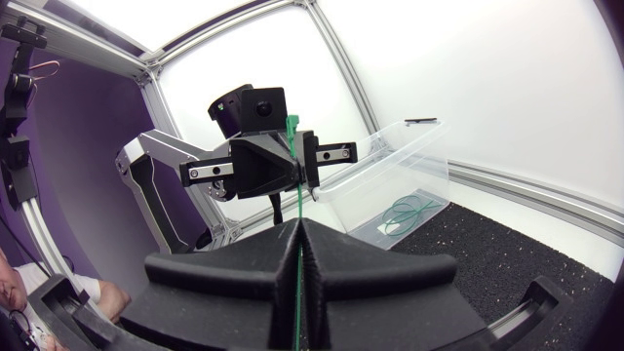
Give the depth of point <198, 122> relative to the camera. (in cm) 77.3 cm
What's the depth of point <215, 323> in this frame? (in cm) 3.1 cm
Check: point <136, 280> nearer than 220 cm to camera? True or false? True
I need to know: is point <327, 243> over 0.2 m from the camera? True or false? False
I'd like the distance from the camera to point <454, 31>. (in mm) 306 mm
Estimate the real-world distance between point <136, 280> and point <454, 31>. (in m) 1.909 m
